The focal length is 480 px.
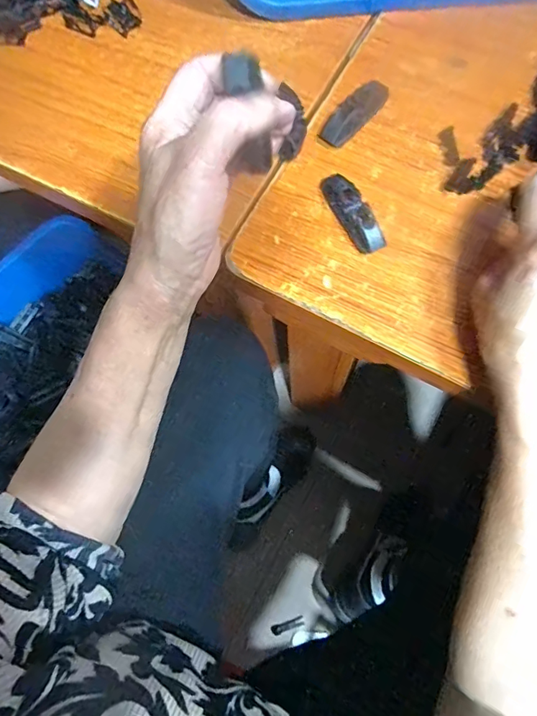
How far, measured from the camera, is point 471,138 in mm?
393

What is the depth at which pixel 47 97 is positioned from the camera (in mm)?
442

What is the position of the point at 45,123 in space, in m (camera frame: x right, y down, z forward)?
(-0.201, -0.212, 0.434)

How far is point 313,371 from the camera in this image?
80.1 centimetres

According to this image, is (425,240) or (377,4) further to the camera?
(377,4)

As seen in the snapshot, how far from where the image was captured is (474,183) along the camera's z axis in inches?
14.93

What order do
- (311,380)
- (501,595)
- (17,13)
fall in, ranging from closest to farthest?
(501,595) < (17,13) < (311,380)

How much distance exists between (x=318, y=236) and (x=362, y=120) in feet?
0.364

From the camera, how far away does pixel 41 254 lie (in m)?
0.770

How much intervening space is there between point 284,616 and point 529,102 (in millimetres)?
805

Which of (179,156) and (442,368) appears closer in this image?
(179,156)

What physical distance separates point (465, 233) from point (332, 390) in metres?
0.457

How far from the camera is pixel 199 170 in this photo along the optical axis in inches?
9.50

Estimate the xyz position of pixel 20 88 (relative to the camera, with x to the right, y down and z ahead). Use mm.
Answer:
(-230, -250, 447)

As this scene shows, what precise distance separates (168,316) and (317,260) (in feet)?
0.461

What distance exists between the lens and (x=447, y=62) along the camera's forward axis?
42.9cm

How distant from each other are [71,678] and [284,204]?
342mm

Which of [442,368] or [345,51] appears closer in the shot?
[442,368]

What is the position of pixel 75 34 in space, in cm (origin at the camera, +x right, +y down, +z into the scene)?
(-18.8, -31.6, 46.9)

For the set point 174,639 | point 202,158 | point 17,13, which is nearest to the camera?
point 202,158

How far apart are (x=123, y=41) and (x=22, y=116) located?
122 millimetres

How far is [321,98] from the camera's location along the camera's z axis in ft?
1.374

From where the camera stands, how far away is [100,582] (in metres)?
0.326
